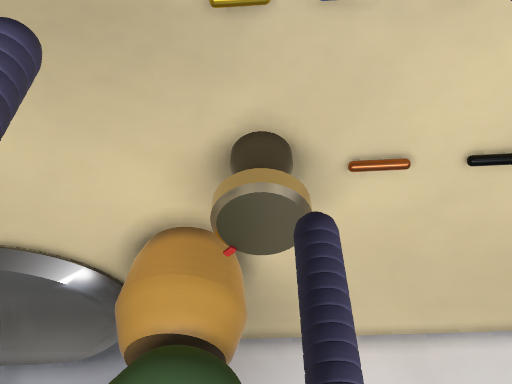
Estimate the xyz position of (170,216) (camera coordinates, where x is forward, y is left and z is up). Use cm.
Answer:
(77.3, 13.9, -4.0)

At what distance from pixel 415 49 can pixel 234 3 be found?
0.227 m

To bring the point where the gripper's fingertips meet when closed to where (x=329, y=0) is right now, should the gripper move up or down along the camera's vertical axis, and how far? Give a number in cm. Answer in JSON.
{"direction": "up", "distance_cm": 17.9}

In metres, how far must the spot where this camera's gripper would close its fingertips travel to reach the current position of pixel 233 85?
0.488

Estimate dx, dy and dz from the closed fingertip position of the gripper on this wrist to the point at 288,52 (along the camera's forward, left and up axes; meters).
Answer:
(0.445, -0.039, 0.138)

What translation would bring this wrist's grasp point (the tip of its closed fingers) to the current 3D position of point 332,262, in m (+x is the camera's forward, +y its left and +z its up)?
(0.022, -0.024, -0.057)

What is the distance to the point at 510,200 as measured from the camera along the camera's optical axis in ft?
2.440

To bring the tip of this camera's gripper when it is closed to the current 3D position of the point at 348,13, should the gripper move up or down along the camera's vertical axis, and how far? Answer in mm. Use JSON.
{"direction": "up", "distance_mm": 173}

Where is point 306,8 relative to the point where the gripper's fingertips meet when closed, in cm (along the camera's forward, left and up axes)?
(40.9, -5.7, 17.8)

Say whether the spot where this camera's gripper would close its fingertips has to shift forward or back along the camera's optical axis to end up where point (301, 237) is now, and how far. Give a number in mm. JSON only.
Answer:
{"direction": "forward", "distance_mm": 32}

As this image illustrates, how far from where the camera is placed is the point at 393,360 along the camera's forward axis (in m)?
0.960

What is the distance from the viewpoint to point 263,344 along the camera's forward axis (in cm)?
100.6

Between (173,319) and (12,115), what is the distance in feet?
1.902

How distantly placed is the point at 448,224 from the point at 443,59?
304 millimetres

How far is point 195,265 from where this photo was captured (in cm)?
70.7

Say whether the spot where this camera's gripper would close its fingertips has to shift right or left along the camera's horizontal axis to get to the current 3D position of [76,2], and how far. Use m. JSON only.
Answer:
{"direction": "left", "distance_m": 0.206}

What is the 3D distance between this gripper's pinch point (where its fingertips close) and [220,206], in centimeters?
43.6

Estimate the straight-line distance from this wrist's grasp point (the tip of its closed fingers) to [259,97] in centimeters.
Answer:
49.5

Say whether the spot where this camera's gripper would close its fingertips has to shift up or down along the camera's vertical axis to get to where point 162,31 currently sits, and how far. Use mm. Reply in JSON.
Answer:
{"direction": "up", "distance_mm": 158}

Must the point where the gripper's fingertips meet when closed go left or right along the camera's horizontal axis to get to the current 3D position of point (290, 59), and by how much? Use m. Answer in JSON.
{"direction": "right", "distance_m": 0.042}
